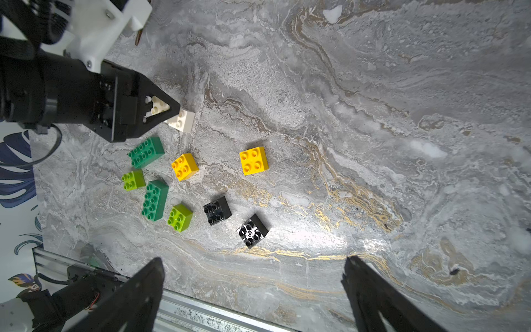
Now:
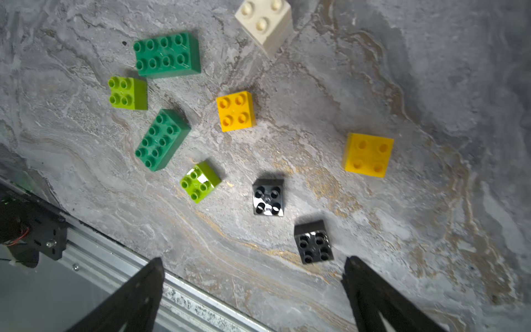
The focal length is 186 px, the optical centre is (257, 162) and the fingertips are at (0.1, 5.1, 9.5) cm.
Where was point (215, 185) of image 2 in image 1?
[188, 216]
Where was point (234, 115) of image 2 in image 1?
[181, 169]
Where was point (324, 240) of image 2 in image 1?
[252, 225]
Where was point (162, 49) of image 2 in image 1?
[141, 150]
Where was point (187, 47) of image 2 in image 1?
[151, 144]
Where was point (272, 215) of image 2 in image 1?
[220, 221]
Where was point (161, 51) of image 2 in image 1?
[140, 151]
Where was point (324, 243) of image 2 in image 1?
[253, 228]
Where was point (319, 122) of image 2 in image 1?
[228, 153]
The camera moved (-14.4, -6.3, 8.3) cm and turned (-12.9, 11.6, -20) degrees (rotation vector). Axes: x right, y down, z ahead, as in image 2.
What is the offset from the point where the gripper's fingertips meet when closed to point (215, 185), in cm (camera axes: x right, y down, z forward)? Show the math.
Match in image 1: (188, 216)
Lens distortion: small
Corrected for the turn = (188, 216) rotated by (12.9, -11.6, 20) degrees = (135, 141)
Parallax in x = 135 − 215 = -80 px
Pixels from centre = 135 − 257 = -122 px
Depth = (focal length × move right − pixels from centre × move ahead) / parallax = (186 × (-14.4) − (-122) × 8.3) / (-80) = (-2678.4 − (-1012.6)) / (-80) = -1665.8 / (-80) = 20.8 cm
Right of the camera ≈ -4.7 cm
Down from the camera ≈ 2.4 cm
Offset = (right, down, depth) − fingertips = (-4.7, 2.4, 20.8) − (0.1, 5.1, 9.5) = (-4.8, -2.7, 11.3) cm
Between the fingers? no
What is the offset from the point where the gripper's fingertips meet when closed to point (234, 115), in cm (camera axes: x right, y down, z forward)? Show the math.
Match in image 1: (181, 169)
Lens distortion: small
Corrected for the turn = (181, 169) rotated by (12.9, -11.6, 20) degrees = (140, 88)
Parallax in x = 140 − 234 = -94 px
Pixels from centre = 140 − 257 = -117 px
Depth = (focal length × move right − pixels from centre × move ahead) / parallax = (186 × (-14.4) − (-117) × 8.3) / (-94) = (-2678.4 − (-971.1)) / (-94) = -1707.3 / (-94) = 18.2 cm
Right of the camera ≈ -2.3 cm
Down from the camera ≈ -4.3 cm
Offset = (right, down, depth) − fingertips = (-2.3, -4.3, 18.2) − (0.1, 5.1, 9.5) = (-2.4, -9.4, 8.7) cm
Between the fingers? no
